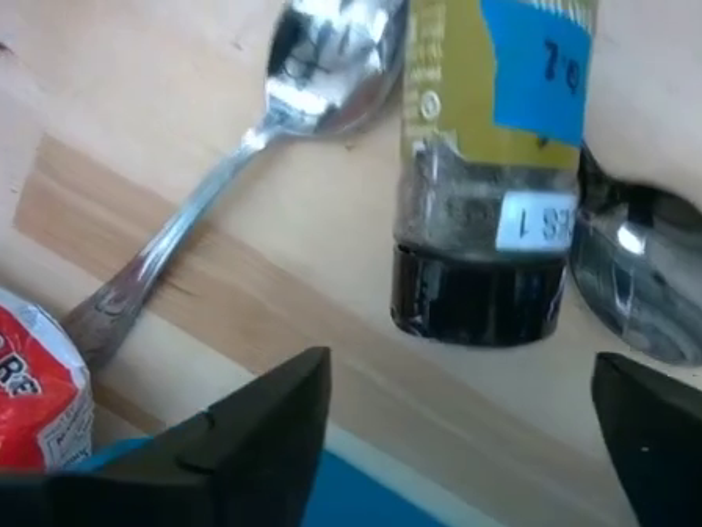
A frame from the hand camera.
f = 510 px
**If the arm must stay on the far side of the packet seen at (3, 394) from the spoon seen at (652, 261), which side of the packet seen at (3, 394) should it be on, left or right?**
left

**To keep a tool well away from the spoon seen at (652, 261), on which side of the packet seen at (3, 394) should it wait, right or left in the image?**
left

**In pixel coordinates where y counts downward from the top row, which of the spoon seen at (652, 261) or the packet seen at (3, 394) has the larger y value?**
the packet

